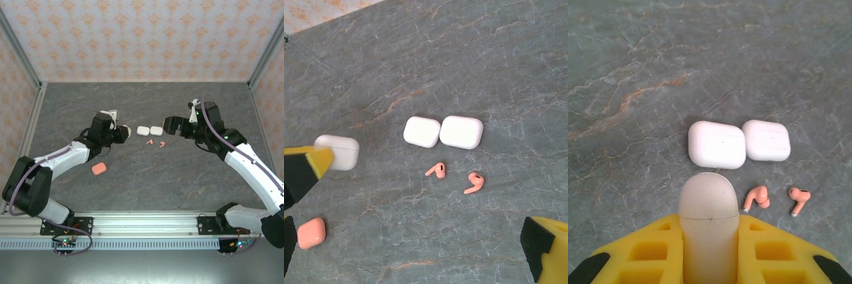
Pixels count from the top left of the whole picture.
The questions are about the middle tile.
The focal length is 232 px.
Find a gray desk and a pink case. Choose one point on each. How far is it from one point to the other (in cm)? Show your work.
Gray desk: at (512, 71), depth ~ 33.2 cm
Pink case: at (312, 231), depth ~ 40.7 cm
Difference in the image plane ~ 41.2 cm
Depth difference = 40.7 - 33.2 = 7.5 cm
Total distance = sqrt(difference in the image plane**2 + depth difference**2) = sqrt(41.2**2 + 7.5**2) = 41.9 cm
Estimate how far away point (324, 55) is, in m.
0.59
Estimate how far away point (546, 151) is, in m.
0.28
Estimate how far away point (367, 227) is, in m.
0.37
